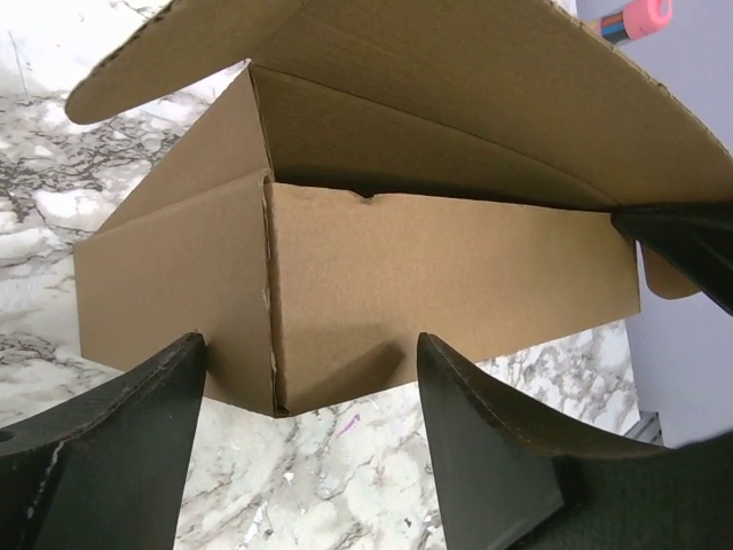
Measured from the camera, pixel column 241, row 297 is 0.13 meters away.
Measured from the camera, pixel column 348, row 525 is 0.36 meters away.
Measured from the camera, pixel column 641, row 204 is 0.27 meters away.
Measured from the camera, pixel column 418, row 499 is 0.42 meters away.
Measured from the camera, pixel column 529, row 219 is 0.22 meters away.
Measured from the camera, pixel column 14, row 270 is 0.23 meters away.
